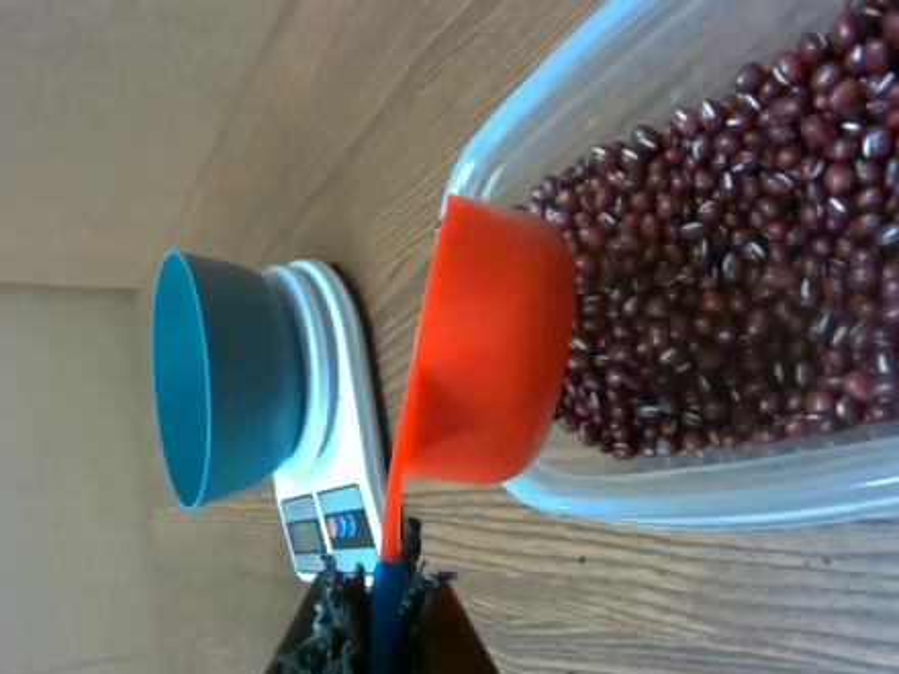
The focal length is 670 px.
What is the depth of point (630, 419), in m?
0.190
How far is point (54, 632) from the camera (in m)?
1.052
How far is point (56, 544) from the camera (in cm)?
106.7
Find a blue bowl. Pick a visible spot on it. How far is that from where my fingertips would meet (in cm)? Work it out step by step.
Where the fingertips would meet: at (402, 608), depth ≈ 9.5 cm
Blue bowl: at (229, 380), depth ≈ 36.4 cm
Forward = object depth - fingertip depth = 36.4 - 9.5 = 26.9 cm
Right of the fingertips ≈ -9.5 cm
Down from the fingertips ≈ -2.6 cm
Total distance = √(forward² + right² + down²) = √(26.9² + (-9.5)² + (-2.6)²) = 28.6 cm
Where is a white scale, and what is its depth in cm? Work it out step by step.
Location: (329, 480)
Edges: (320, 261), (332, 553)
Size in pixels = √((332 - 320)² + (553 - 261)²) = 292 px
Actual size ≈ 19.2 cm
Depth = focal length · actual size / size in pixels = 670 · 19.2 / 292 = 44.1 cm
